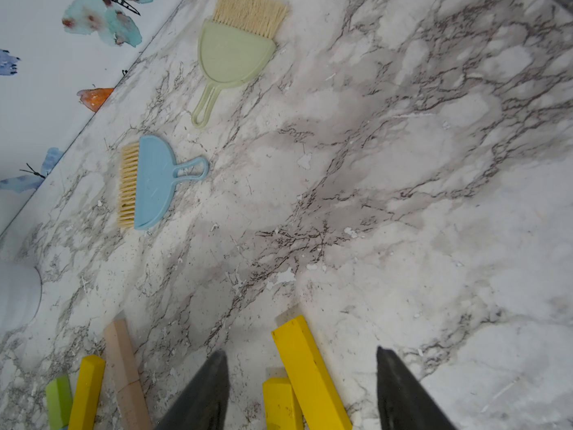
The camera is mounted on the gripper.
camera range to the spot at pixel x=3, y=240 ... 56.2 cm
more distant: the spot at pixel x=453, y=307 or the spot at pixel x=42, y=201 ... the spot at pixel x=42, y=201
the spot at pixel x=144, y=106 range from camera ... 40.6 cm
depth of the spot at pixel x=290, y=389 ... 23.5 cm
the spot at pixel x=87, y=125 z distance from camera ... 48.5 cm
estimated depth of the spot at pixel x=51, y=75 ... 42.7 cm
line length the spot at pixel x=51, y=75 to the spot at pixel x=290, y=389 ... 53.2 cm
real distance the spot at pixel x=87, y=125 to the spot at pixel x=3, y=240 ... 29.8 cm
